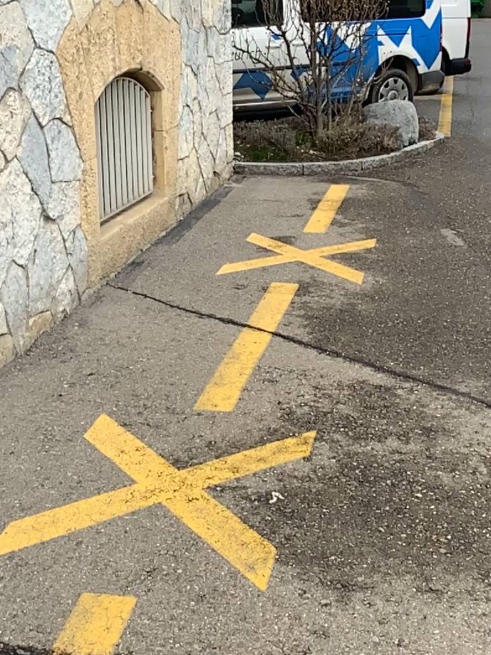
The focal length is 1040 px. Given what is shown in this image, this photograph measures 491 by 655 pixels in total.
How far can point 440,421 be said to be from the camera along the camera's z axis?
378 centimetres

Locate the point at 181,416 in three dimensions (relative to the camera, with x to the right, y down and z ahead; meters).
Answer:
(-0.23, 0.32, 3.81)

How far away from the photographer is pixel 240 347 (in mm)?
4450

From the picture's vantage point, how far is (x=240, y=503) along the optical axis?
317 cm

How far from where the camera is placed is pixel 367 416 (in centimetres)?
381

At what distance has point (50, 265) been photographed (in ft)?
15.7

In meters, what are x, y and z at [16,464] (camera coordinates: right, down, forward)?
(-0.75, 0.45, 3.41)

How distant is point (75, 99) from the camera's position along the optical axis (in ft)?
16.0

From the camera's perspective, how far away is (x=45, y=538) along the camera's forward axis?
9.69 ft

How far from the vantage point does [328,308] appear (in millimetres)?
4966

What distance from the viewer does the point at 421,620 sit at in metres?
2.60

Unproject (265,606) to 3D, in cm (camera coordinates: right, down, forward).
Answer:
(5, 71, 266)
